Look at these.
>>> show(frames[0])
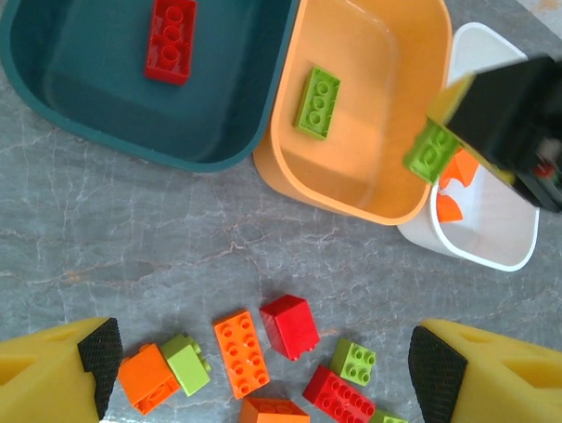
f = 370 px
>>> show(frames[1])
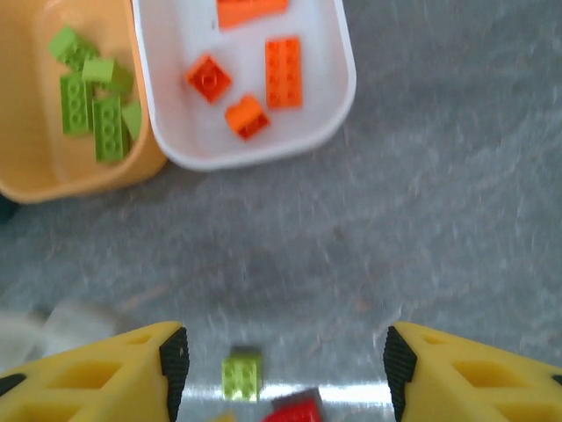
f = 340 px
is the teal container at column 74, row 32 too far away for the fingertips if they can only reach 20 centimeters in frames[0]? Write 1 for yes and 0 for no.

1

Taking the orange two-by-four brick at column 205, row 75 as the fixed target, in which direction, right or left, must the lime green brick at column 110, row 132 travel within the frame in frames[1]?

Right.

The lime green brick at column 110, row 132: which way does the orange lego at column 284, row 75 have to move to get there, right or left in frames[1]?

Left.

